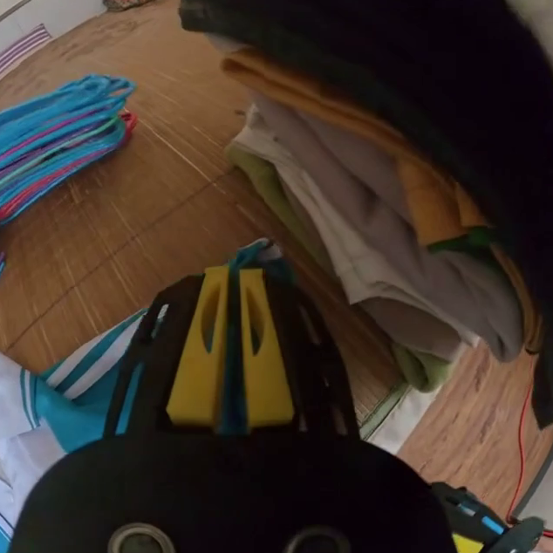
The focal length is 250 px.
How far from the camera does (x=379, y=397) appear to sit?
201 mm

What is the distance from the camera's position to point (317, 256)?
0.227 meters

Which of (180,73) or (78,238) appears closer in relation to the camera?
(78,238)

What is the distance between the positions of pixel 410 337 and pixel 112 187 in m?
0.364

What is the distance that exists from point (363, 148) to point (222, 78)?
380mm

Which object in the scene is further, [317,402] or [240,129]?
[240,129]

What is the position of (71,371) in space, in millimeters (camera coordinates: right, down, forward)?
(-189, 94, 170)

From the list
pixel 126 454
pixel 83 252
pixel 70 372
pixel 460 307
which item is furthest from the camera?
pixel 83 252

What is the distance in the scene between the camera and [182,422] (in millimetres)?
58

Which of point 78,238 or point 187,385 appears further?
point 78,238

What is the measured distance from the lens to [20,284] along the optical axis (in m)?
0.198

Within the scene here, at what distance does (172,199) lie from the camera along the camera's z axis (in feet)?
0.818

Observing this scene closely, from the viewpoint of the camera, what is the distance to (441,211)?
9.0cm

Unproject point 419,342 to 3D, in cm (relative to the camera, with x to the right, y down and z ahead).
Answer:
(12.0, 5.5, 18.6)

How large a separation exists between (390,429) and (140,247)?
304 millimetres

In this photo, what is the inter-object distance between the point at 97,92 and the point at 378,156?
23.6 centimetres

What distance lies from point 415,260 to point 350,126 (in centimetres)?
10.0

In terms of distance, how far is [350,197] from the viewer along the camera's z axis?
16.6 cm

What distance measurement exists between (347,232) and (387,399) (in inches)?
6.09

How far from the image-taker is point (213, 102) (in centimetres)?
31.3

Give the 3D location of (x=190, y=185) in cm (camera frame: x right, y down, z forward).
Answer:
(-9.6, -10.4, 25.7)

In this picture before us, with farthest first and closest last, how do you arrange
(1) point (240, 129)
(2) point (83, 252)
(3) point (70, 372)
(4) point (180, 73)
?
(4) point (180, 73), (1) point (240, 129), (2) point (83, 252), (3) point (70, 372)

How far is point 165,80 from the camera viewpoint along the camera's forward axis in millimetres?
342
